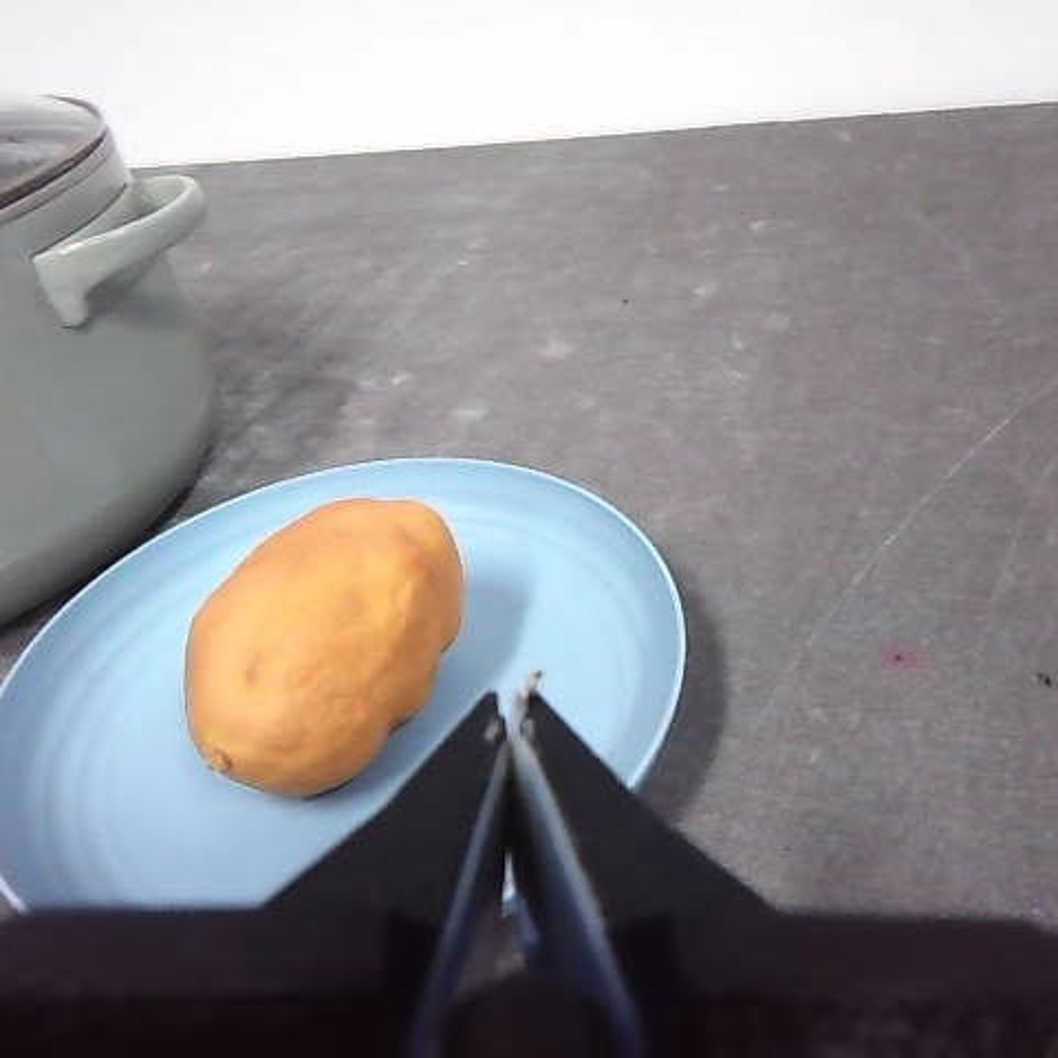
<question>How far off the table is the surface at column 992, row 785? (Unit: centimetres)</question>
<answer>0.0</answer>
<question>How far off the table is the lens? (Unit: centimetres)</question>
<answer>21.2</answer>
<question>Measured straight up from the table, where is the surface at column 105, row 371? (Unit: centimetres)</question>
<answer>7.6</answer>
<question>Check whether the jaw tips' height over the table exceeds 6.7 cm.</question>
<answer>Yes.</answer>
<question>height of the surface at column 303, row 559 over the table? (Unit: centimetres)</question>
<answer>5.9</answer>
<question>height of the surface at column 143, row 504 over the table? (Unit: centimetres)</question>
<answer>2.5</answer>
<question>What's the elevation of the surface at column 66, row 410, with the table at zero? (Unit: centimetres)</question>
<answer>7.2</answer>
